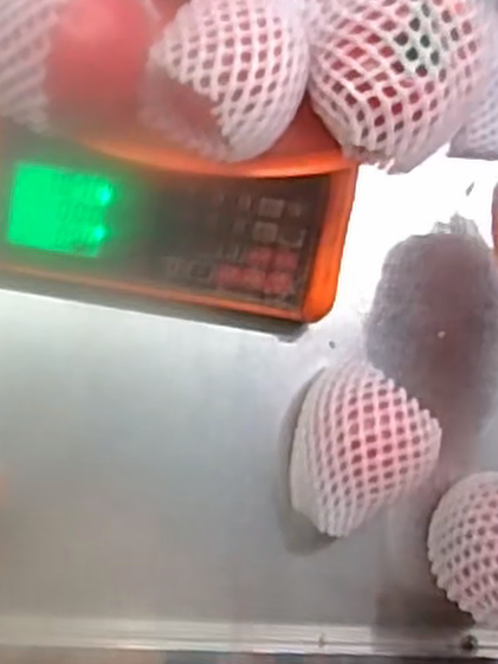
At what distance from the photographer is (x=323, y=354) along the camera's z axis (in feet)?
1.912

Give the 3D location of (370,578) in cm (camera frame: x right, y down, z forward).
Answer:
(7.6, 15.6, 58.5)

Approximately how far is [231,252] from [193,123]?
10.9 centimetres

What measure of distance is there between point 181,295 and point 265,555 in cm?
17.5

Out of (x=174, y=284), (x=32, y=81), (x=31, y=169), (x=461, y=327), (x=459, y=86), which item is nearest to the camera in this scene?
(x=32, y=81)

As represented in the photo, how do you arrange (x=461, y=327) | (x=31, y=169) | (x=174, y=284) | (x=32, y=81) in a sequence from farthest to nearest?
1. (x=461, y=327)
2. (x=174, y=284)
3. (x=31, y=169)
4. (x=32, y=81)

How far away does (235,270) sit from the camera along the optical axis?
54.2 cm

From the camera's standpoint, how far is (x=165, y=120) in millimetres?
439

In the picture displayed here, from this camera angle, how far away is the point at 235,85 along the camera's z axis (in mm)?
405

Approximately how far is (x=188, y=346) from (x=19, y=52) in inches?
9.22

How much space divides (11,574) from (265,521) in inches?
6.42

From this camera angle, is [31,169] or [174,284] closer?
[31,169]

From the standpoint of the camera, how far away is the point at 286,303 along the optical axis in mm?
549

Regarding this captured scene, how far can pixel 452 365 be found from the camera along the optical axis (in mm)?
647

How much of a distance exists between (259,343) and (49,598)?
202mm

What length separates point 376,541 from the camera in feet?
1.921

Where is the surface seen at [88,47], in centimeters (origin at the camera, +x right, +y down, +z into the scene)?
(-7.3, -12.9, 39.2)

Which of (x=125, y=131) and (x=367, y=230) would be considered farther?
(x=367, y=230)

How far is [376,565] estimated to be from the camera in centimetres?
58.6

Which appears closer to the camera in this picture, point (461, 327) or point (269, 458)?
point (269, 458)

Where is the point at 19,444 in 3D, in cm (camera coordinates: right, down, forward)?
(-13.7, 6.7, 52.3)

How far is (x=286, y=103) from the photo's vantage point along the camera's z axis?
428 millimetres

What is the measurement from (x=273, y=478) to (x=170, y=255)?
0.161 metres
